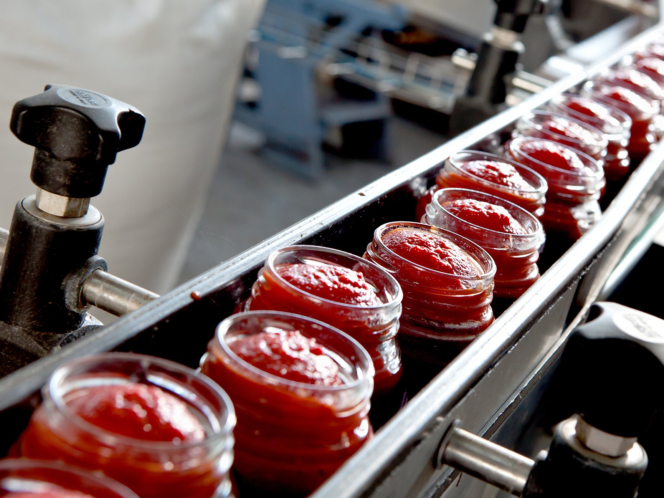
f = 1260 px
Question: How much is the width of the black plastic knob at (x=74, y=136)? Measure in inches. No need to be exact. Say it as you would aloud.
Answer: Two inches.

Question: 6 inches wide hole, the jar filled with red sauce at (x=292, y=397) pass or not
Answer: Yep.

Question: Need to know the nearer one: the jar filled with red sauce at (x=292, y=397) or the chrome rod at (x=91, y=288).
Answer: The jar filled with red sauce.

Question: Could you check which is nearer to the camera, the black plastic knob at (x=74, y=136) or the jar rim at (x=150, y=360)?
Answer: The jar rim.

